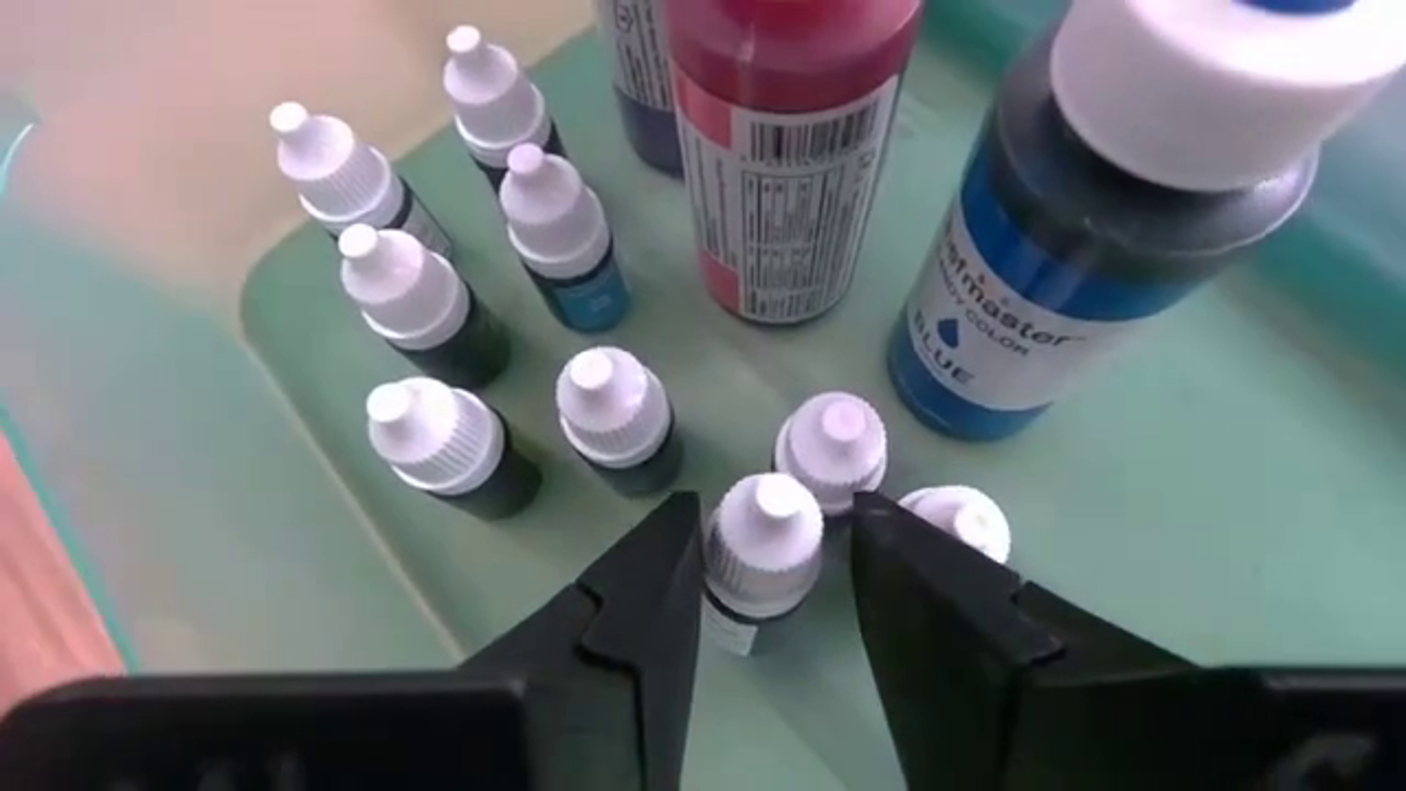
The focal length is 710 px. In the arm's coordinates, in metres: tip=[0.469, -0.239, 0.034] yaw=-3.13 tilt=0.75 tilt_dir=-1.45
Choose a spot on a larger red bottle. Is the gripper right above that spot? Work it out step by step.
Larger red bottle: at (783, 132)
Where the gripper would land: (784, 520)
Error right in the image ~ 0.002 m
Error up in the image ~ 0.048 m
Image right, in the arm's axes = (cos(yaw), sin(yaw)) = (cos(-3.13), sin(-3.13)) = (-1.000, -0.012)
Image up, in the arm's axes = (-sin(yaw), cos(yaw)) = (0.012, -1.000)
Move = error right * image right + error up * image up = 0.002 * (-1.000, -0.012) + 0.048 * (0.012, -1.000) = (-0.001, -0.048) m
Target = tip + move = (0.469, -0.239) + (-0.001, -0.048) = (0.468, -0.287) m
Length of the move = sqrt((-0.001)**2 + (-0.048)**2) = 0.048 m
Lined up (within 0.02 m)? 0.048 >= 0.02, so no
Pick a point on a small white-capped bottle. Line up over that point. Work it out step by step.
Small white-capped bottle: at (761, 535)
Where the gripper would land: (784, 520)
Error right in the image ~ -0.003 m
Error up in the image ~ -0.005 m
Image right, in the arm's axes = (cos(yaw), sin(yaw)) = (cos(-3.13), sin(-3.13)) = (-1.000, -0.012)
Image up, in the arm's axes = (-sin(yaw), cos(yaw)) = (0.012, -1.000)
Move = error right * image right + error up * image up = -0.003 * (-1.000, -0.012) + (-0.005) * (0.012, -1.000) = (0.003, 0.005) m
Target = tip + move = (0.469, -0.239) + (0.003, 0.005) = (0.472, -0.234) m
Length of the move = sqrt(0.003**2 + 0.005**2) = 0.006 m
Lined up before moving (within 0.02 m)? 0.006 < 0.02, so yes
